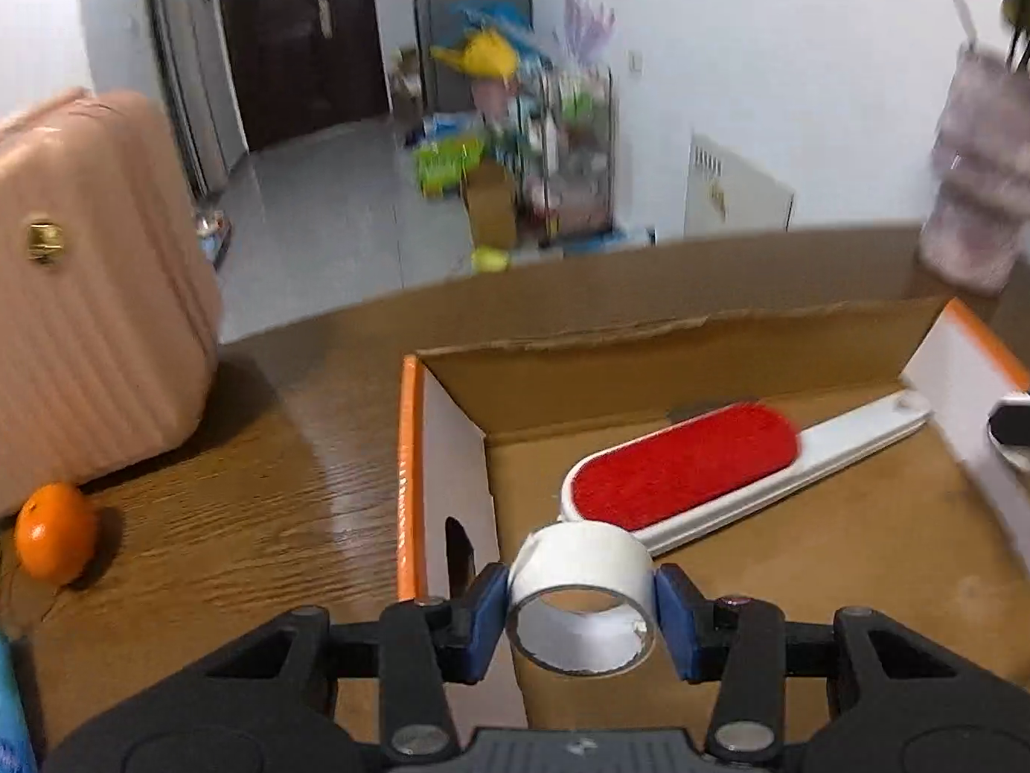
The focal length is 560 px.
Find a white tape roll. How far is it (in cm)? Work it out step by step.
Position in the image: (601, 630)
Edges: (510, 598), (653, 598)
Apparent span = 653 − 510 = 143 px
Actual span ≈ 3.6 cm
Distance from the camera = focal length × actual span / apparent span = 560 × 3.6 / 143 = 14.1 cm
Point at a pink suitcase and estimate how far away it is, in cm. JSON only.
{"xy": [146, 364], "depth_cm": 25.0}
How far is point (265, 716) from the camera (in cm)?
5.7
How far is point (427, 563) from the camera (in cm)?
18.8
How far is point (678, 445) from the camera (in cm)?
27.0
